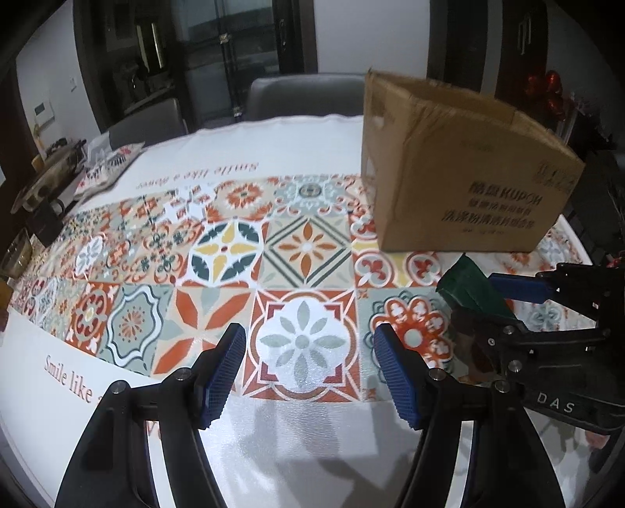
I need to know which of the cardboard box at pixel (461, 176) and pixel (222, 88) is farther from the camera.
pixel (222, 88)
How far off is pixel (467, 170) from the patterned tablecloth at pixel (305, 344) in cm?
18.9 centimetres
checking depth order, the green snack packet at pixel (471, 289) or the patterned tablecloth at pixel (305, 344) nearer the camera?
the green snack packet
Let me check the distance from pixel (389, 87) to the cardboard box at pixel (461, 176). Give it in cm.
8.9 centimetres
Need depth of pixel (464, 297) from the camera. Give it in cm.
13.5 centimetres
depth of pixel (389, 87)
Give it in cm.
14.1 centimetres
